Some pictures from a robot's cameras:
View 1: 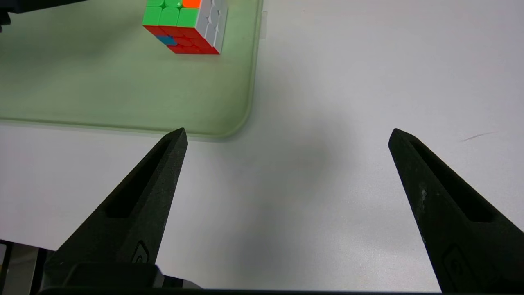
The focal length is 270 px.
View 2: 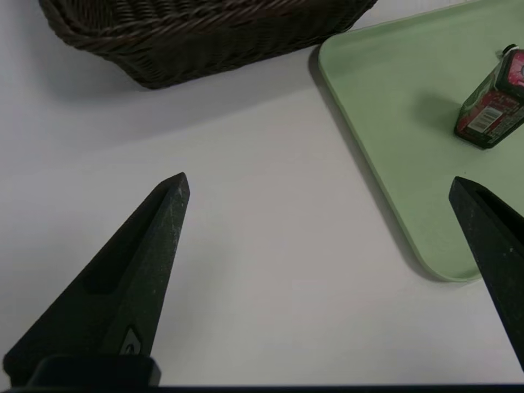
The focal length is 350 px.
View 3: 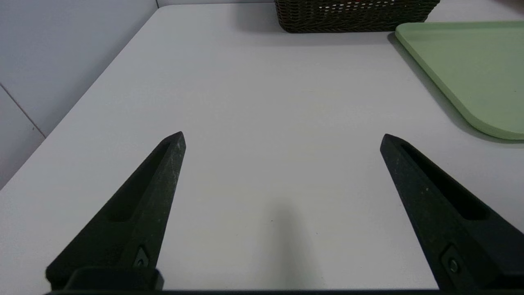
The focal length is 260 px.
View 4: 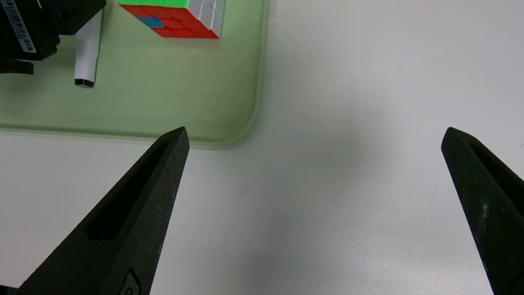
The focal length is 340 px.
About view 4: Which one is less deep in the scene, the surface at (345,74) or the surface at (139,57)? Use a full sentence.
Out of the surface at (345,74) and the surface at (139,57), closest to the camera is the surface at (345,74).

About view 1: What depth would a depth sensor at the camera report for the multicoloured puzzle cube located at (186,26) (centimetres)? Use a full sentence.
The multicoloured puzzle cube located at (186,26) sits 23.0cm from the camera.

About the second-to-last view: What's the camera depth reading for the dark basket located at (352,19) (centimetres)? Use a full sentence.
The dark basket located at (352,19) is at a depth of 41.4cm.

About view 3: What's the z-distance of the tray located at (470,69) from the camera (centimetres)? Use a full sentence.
The distance from the camera to the tray located at (470,69) is 33.5cm.

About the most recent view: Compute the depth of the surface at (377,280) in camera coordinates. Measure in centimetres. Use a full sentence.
From where the picture was taken, the surface at (377,280) is about 23.4cm away.

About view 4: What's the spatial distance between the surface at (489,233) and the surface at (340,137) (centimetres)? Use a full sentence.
Measured point to point, the surface at (489,233) and the surface at (340,137) are 17.3cm apart.

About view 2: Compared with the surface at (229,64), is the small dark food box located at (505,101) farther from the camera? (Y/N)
N.

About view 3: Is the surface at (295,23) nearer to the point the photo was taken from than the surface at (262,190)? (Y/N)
N.

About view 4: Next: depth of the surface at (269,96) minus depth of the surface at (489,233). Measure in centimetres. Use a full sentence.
The offset in depth of the surface at (269,96) relative to the surface at (489,233) is 18.9cm.

